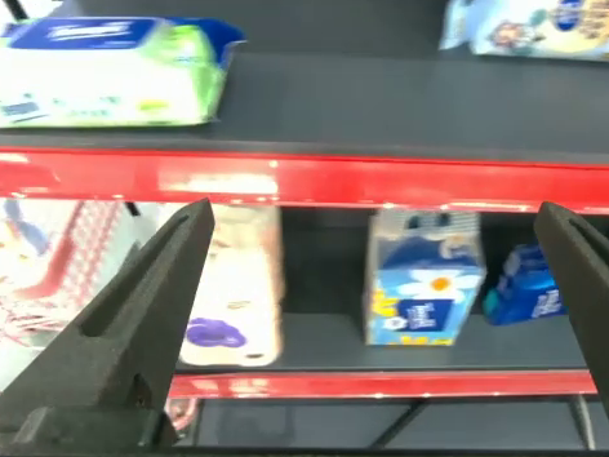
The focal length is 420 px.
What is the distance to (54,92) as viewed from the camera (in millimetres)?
310

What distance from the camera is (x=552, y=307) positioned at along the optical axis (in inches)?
25.42

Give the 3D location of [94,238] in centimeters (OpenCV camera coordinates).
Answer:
(-29.2, 1.4, 62.2)

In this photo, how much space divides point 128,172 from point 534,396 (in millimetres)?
1033

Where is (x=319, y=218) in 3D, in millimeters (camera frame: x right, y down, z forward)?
(30, -17, 787)

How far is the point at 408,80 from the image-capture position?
0.38 m

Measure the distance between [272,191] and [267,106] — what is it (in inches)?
3.07

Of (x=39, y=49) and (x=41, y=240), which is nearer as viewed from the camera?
(x=39, y=49)

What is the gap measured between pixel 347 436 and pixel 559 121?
2.699 feet

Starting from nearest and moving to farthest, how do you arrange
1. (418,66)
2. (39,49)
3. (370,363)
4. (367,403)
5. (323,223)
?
1. (39,49)
2. (418,66)
3. (370,363)
4. (323,223)
5. (367,403)

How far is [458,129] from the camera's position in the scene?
1.090 feet

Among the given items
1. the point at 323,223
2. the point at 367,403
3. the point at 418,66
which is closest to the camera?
the point at 418,66

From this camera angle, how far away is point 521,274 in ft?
1.87

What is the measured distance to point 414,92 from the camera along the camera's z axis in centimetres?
36.9

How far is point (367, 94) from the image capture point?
14.42 inches

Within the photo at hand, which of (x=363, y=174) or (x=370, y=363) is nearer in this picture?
(x=363, y=174)

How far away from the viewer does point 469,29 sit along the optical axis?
0.41 metres

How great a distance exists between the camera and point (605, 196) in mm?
313

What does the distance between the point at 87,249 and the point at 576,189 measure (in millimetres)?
582

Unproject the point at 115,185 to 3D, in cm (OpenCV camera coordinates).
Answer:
(-14.1, -3.2, 33.2)

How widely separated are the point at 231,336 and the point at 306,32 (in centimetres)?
38.6

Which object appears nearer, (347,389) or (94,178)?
(94,178)

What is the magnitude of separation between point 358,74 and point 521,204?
18.7 cm
